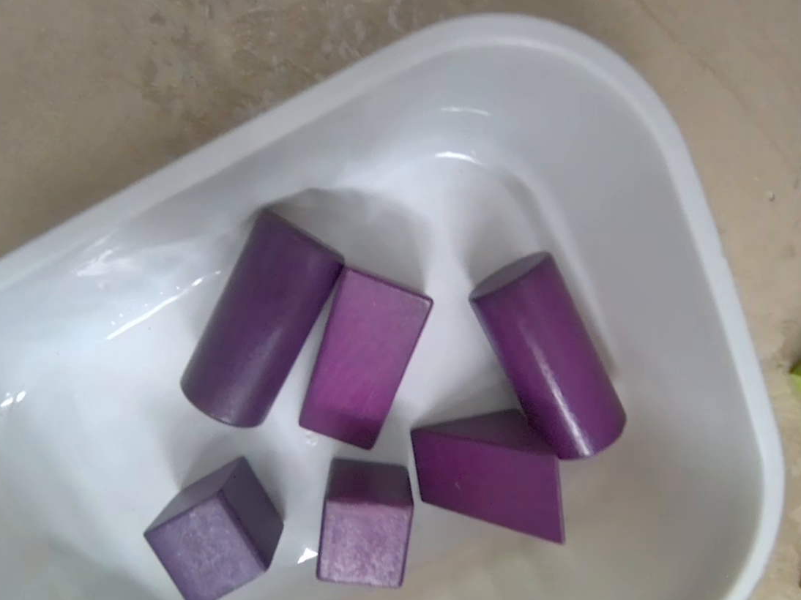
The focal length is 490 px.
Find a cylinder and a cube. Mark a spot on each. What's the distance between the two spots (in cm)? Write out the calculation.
Cylinder: at (261, 318), depth ≈ 14.5 cm
Cube: at (366, 522), depth ≈ 15.7 cm
Gap across the image ≈ 6.7 cm
Depth gap = 15.7 - 14.5 = 1.2 cm
Distance = sqrt(gap across the image^2 + depth gap^2) = sqrt(6.7^2 + 1.2^2) = 6.8 cm
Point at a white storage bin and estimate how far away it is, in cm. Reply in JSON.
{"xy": [710, 233], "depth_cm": 11.1}
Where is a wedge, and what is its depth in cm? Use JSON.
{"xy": [488, 473], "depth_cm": 15.9}
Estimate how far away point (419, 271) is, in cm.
17.3
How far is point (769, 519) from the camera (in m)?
0.12
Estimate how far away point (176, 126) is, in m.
0.16
